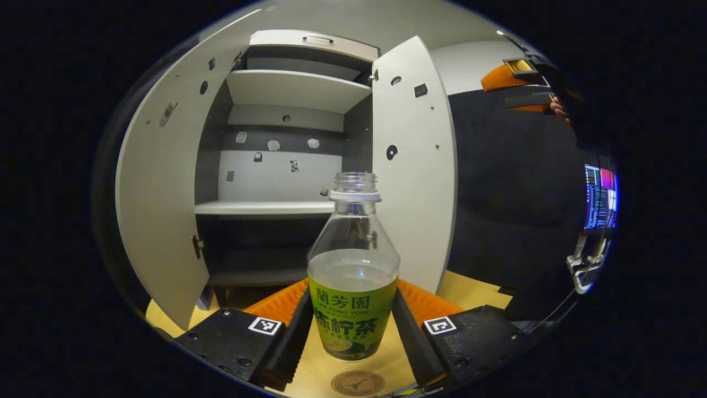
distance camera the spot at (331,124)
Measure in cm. About 68.3 cm.
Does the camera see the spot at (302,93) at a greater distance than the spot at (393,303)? Yes.
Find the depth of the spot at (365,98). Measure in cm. About 53.8 cm.
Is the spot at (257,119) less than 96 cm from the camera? Yes.
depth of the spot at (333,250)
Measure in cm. About 9.8 cm.
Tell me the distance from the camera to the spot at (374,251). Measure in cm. About 9.8 cm.
